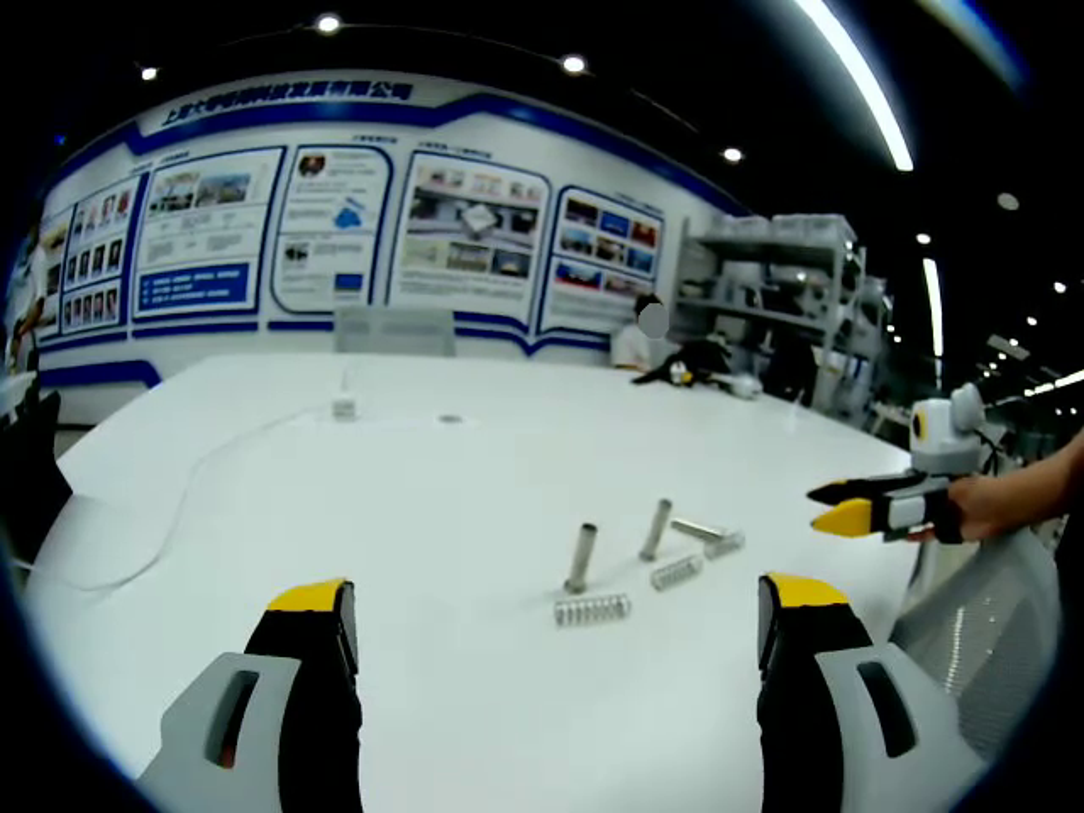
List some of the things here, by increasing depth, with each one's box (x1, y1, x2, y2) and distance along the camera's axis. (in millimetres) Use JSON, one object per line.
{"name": "metal spring", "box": [554, 595, 632, 627], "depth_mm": 216}
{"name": "metal cylindrical pin", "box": [564, 523, 598, 595], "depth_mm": 243}
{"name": "metal spring", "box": [650, 556, 703, 591], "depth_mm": 261}
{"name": "metal cylindrical pin", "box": [639, 500, 672, 562], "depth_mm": 292}
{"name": "metal spring", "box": [705, 530, 745, 561], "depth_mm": 329}
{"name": "metal cylindrical pin", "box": [671, 518, 725, 544], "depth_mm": 336}
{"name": "small white box", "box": [332, 396, 357, 422], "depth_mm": 452}
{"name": "grey mesh chair", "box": [334, 305, 456, 357], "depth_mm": 981}
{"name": "metal storage shelf", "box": [676, 218, 866, 412], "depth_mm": 1528}
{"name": "small white box", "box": [806, 215, 857, 247], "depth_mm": 1559}
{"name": "small white box", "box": [772, 215, 808, 244], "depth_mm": 1921}
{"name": "small white box", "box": [732, 215, 771, 239], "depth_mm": 2136}
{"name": "small white box", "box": [708, 213, 737, 239], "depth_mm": 2441}

